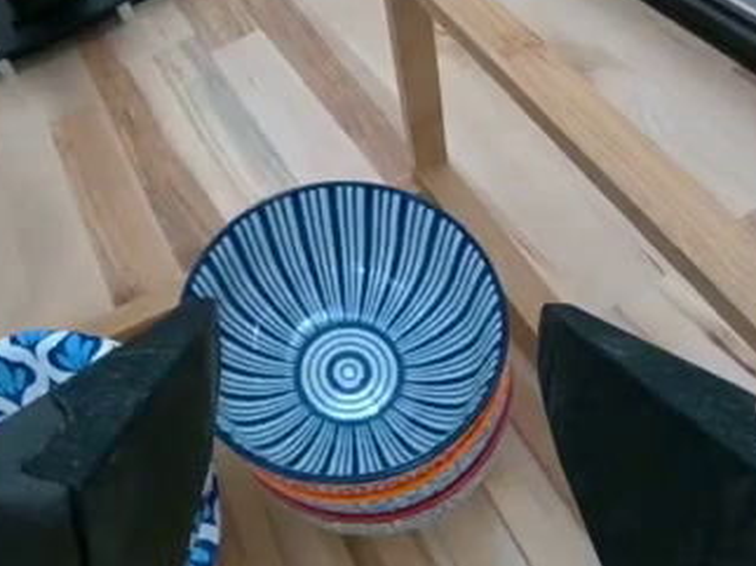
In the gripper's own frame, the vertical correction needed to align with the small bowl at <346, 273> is 9 cm down.
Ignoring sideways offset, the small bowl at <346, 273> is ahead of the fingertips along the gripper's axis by 20 cm.
